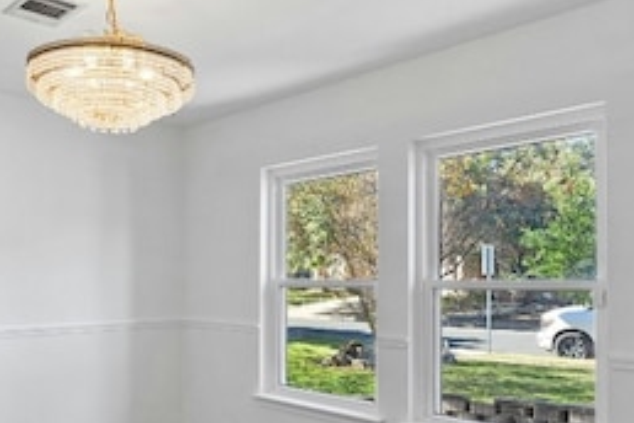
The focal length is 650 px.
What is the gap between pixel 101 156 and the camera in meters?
4.41

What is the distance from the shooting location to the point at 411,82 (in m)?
3.74

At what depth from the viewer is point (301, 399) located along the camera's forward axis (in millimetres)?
4188

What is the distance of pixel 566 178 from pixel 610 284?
1.76 feet

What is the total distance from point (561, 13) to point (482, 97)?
46 centimetres

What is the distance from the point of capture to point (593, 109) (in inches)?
126

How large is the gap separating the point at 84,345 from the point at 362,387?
1.88m

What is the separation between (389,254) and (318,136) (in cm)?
89

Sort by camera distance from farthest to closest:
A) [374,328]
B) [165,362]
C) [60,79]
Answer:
1. [165,362]
2. [374,328]
3. [60,79]

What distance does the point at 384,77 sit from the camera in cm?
386

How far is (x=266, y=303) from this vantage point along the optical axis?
4.43 m

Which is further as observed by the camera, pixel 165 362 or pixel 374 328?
pixel 165 362

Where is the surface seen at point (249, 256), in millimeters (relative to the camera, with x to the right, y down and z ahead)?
(-502, 329, 4494)

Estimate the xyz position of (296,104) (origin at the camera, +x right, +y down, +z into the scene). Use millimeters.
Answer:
(-182, -658, 4292)

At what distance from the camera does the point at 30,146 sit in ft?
13.1

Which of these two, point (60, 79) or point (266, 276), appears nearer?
point (60, 79)

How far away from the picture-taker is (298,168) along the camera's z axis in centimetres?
436

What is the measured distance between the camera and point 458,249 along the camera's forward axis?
3.65 metres

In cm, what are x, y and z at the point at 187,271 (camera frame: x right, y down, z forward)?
(-102, 47, 489)

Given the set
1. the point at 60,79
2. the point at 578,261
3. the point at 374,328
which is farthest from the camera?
the point at 374,328

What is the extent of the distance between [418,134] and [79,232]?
89.4 inches

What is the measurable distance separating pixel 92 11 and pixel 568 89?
6.93 feet

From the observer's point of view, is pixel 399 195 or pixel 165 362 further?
pixel 165 362
